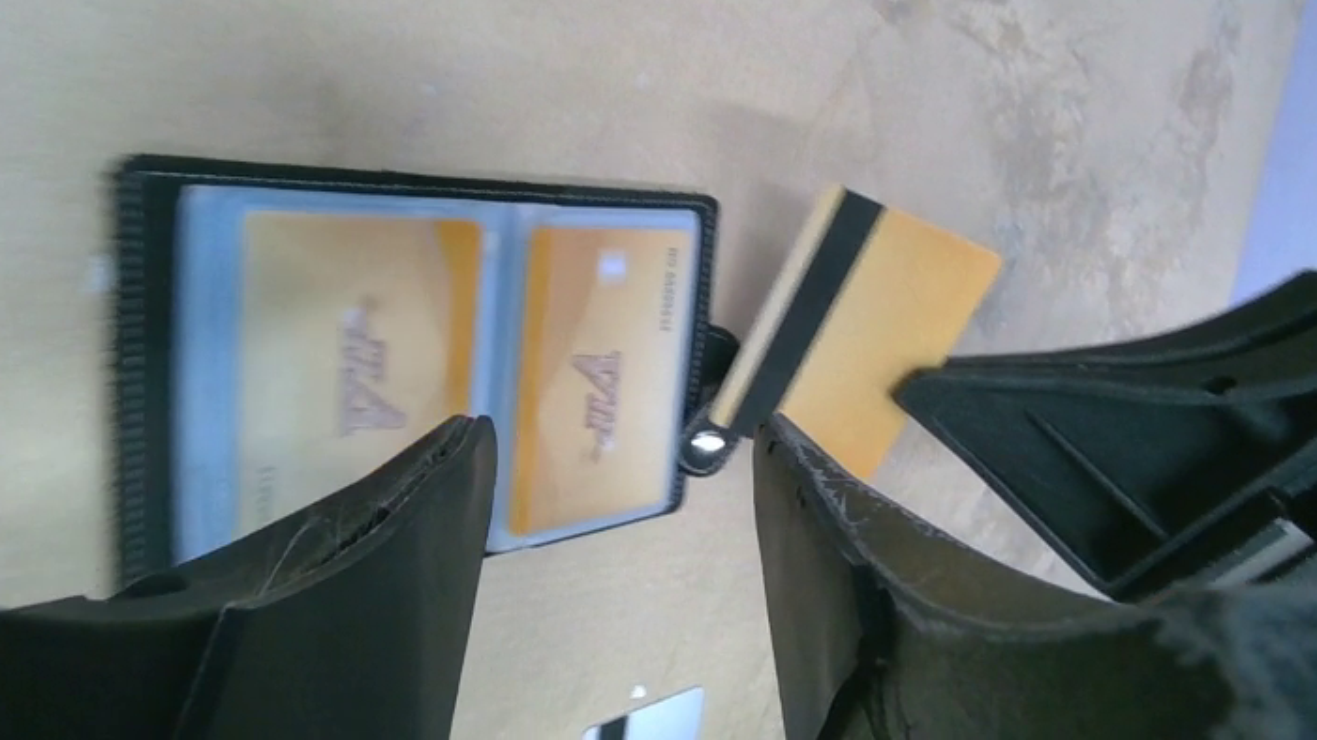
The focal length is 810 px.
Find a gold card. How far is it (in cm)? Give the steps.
Location: (361, 284)
Edges: (242, 372), (471, 377)
Size in pixels = sqrt((471 - 242)^2 + (377 - 372)^2) = 229 px
True size: about 5.2 cm
Distance from the camera = focal length * true size / size in pixels = 810 * 5.2 / 229 = 18.4 cm
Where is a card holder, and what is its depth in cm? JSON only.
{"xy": [190, 288], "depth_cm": 16.0}
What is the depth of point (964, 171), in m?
0.341
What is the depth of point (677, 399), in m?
0.250
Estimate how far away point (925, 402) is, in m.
0.235
